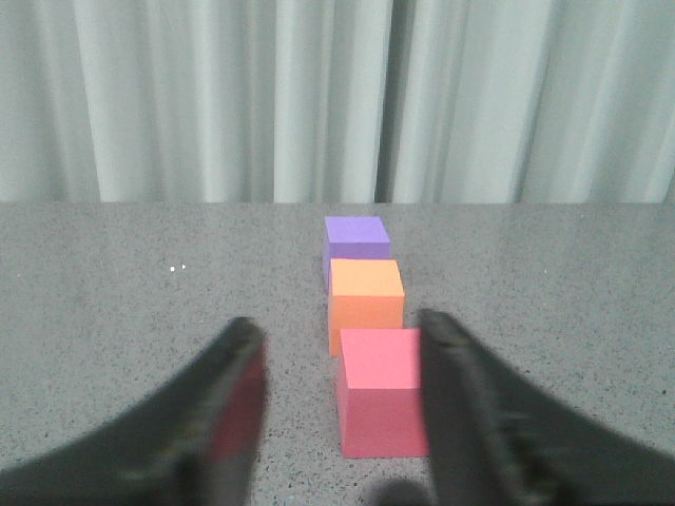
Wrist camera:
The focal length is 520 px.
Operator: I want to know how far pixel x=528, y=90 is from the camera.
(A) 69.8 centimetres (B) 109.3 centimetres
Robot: A
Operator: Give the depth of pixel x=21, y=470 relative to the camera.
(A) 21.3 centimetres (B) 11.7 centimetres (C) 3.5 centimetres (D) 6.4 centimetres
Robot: D
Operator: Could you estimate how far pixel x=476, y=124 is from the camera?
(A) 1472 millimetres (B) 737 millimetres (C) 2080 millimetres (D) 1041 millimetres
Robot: B
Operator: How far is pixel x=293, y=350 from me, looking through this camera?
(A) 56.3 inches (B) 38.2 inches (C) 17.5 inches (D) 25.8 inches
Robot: C
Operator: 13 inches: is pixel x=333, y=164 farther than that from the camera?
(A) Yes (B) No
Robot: A
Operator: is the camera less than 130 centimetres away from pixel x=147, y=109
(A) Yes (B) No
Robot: A
